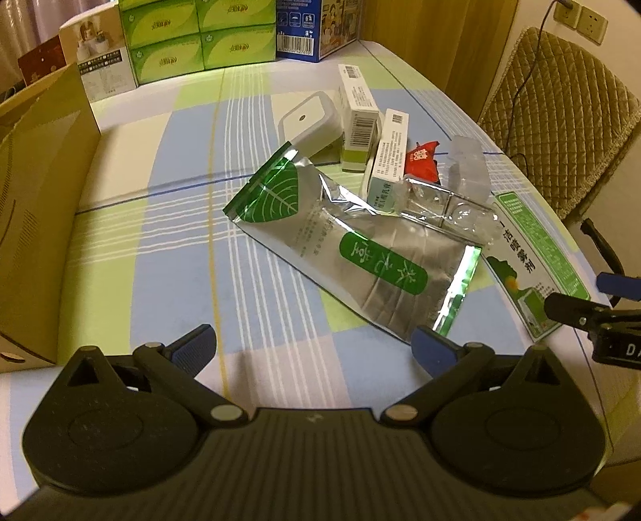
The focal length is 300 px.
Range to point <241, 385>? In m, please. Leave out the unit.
0.171
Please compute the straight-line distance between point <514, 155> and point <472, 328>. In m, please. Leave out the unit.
0.745
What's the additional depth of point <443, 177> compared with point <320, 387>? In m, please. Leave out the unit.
0.122
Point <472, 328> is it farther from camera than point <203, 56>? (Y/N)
N
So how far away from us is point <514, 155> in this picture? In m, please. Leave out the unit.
0.684
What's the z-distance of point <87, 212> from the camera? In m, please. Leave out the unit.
0.248
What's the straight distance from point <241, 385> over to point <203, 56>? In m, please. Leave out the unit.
0.521
